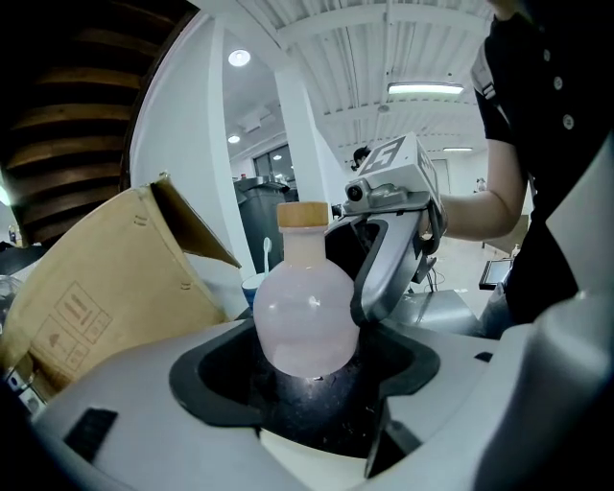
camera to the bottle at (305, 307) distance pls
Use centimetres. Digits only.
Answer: 6.2
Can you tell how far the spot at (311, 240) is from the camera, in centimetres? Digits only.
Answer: 6.9
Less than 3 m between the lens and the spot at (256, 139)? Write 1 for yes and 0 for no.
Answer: 0
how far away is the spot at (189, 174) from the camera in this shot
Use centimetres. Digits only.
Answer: 54.5
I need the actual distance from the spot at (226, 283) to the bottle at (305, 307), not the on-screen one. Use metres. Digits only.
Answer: 0.728
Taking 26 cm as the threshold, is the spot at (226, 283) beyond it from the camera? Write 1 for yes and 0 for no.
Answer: 1
